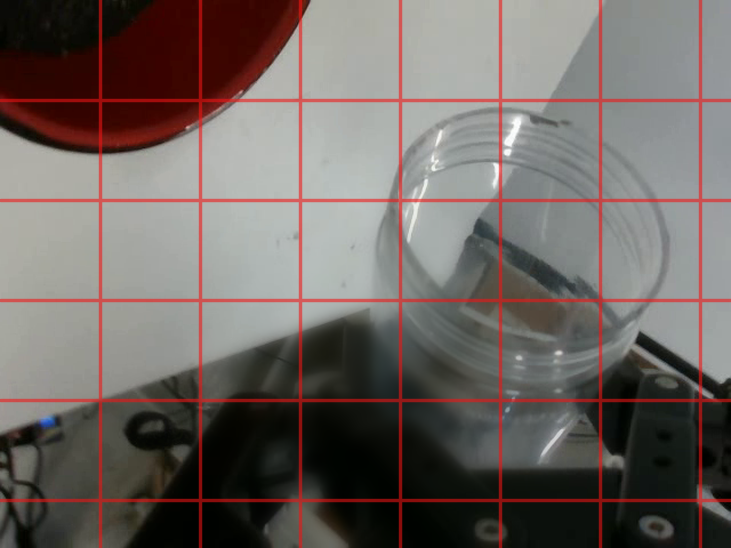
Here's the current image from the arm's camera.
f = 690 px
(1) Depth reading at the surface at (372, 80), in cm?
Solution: 45.8 cm
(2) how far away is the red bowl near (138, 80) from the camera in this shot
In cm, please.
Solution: 25.2 cm
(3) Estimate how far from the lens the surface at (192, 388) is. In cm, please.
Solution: 161.8 cm
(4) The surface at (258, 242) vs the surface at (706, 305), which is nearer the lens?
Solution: the surface at (258, 242)
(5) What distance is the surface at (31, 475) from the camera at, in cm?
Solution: 135.5 cm
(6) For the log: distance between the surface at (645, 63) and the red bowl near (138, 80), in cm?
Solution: 95.5 cm
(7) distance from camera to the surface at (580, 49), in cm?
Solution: 110.1 cm
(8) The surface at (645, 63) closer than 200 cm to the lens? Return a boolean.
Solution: true
